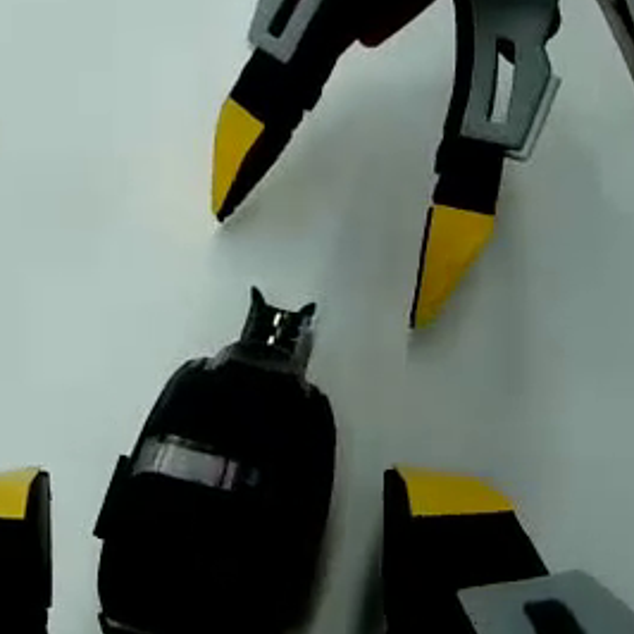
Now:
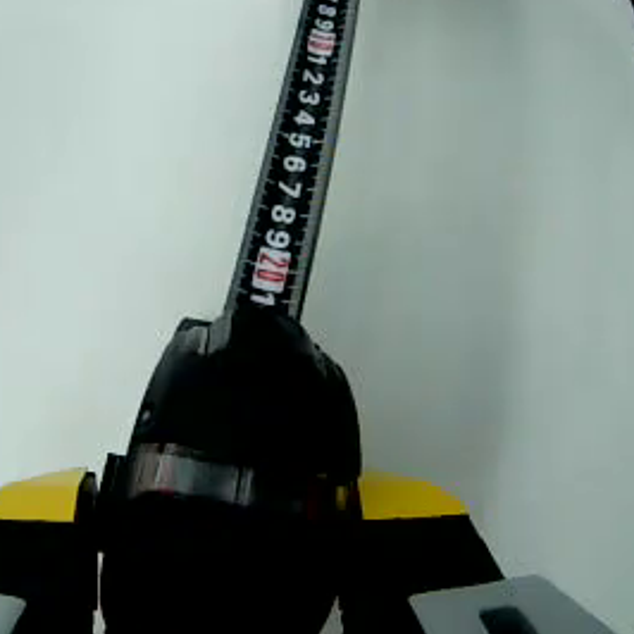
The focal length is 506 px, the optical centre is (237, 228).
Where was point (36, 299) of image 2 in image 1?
[72, 340]
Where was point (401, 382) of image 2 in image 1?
[400, 434]
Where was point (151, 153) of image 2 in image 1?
[183, 224]
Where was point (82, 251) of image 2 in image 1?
[116, 303]
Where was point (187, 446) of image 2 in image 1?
moved
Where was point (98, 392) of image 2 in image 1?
[120, 425]
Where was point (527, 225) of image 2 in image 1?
[526, 294]
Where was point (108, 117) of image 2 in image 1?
[147, 192]
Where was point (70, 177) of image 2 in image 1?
[111, 240]
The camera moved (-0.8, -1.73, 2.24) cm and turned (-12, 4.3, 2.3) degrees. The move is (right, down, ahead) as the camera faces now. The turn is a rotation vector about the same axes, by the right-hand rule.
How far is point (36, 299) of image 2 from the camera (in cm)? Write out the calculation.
Same point in image 1: (72, 340)
Lens distortion: too large to triangulate
Depth ~ 16.7 cm
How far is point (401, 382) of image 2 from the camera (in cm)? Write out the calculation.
Same point in image 1: (400, 434)
Lens distortion: too large to triangulate
Depth ~ 16.8 cm
